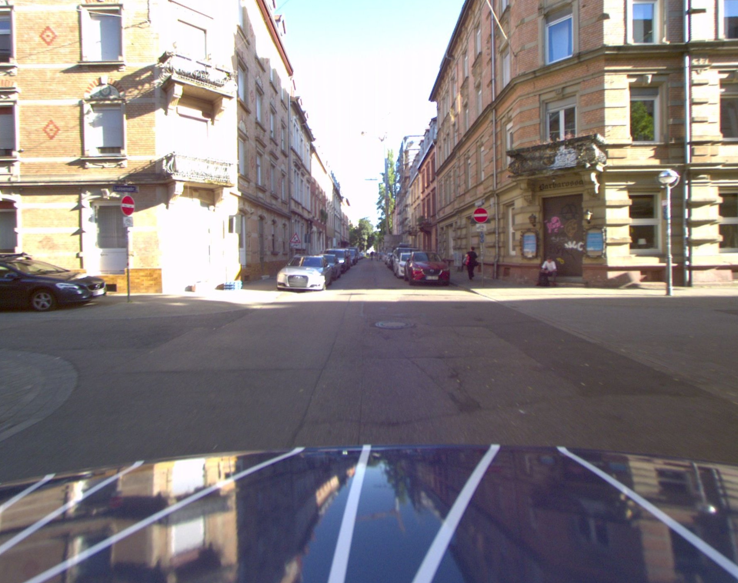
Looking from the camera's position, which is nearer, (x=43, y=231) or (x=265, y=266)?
(x=43, y=231)

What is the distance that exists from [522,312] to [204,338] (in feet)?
23.5

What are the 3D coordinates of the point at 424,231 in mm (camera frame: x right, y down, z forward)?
(6452, -7108, 43633)

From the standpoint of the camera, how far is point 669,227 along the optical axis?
11.0 meters

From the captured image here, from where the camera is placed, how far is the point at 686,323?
24.5 feet

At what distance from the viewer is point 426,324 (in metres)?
8.14

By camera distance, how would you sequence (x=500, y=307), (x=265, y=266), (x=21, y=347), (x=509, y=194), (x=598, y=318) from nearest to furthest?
(x=21, y=347), (x=598, y=318), (x=500, y=307), (x=509, y=194), (x=265, y=266)

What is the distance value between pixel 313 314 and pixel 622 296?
8929mm

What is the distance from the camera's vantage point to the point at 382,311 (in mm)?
10268

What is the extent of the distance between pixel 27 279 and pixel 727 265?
21706 millimetres

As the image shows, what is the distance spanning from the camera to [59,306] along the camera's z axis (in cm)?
1009

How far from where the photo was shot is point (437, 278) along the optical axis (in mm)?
16030

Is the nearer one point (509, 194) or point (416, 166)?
point (509, 194)

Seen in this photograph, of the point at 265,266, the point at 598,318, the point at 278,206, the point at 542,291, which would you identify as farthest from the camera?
the point at 278,206

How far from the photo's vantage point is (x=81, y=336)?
777cm

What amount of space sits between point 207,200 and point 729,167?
1874 cm

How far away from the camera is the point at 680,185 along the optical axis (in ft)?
42.5

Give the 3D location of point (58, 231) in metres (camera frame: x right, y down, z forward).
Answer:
(-11.03, -2.15, 13.31)

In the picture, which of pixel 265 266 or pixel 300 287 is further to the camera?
pixel 265 266

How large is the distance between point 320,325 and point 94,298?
7218 mm

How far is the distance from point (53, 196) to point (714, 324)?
1916cm

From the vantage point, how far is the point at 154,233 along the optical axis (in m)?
13.3

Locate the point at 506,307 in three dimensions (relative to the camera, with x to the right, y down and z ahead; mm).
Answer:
(3565, 389, 9909)
